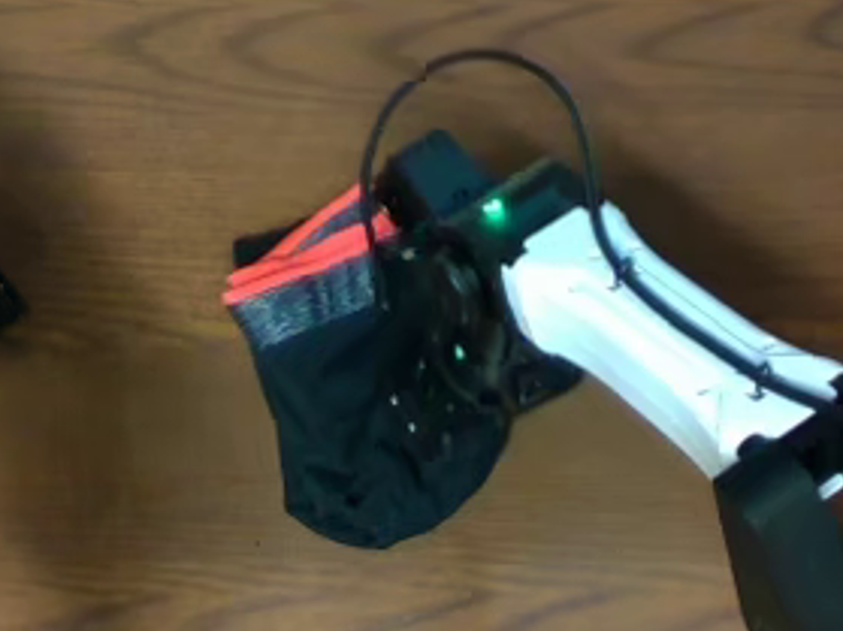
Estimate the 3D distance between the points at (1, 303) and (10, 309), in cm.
0.6
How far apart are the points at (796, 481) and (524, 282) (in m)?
0.184
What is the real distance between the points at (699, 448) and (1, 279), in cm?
47.3
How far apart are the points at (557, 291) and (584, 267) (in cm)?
1.6
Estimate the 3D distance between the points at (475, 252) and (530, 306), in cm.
4.2
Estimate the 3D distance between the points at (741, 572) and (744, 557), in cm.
1.5
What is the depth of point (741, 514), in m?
0.522
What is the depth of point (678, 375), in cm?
57.2
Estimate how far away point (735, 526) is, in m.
0.536
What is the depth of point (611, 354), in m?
0.618
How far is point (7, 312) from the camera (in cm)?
83.2
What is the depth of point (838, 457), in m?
0.555
